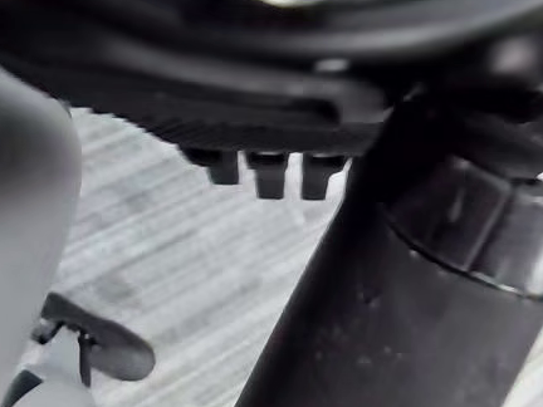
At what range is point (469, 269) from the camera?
0.054 meters

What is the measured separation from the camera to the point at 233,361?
66.5 centimetres

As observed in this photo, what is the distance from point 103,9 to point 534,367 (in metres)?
1.183

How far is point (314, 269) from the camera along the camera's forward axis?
6.8cm

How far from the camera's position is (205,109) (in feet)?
0.213

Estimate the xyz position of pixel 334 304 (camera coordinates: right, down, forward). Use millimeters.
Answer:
(11, 17, 61)

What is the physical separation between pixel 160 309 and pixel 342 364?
609mm

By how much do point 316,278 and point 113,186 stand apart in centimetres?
56.4

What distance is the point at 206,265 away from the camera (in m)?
0.627

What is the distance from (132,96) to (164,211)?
1.821ft

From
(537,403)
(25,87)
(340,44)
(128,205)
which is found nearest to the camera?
(340,44)

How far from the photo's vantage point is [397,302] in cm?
5.7

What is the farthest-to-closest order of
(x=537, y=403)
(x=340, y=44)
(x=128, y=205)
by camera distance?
(x=537, y=403) → (x=128, y=205) → (x=340, y=44)

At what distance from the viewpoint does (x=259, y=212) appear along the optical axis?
633mm

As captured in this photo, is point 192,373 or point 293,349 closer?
point 293,349

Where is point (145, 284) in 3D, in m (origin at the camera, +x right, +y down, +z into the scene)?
(-0.194, 0.128, 0.609)

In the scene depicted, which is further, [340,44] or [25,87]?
[25,87]

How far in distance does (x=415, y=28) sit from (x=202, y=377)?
705 mm

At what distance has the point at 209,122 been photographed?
7.1 centimetres

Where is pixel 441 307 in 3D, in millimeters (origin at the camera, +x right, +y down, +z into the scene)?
(27, 16, 55)

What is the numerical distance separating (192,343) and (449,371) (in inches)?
25.39

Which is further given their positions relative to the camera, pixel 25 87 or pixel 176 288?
pixel 176 288

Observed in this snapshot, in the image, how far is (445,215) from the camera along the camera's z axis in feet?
0.181
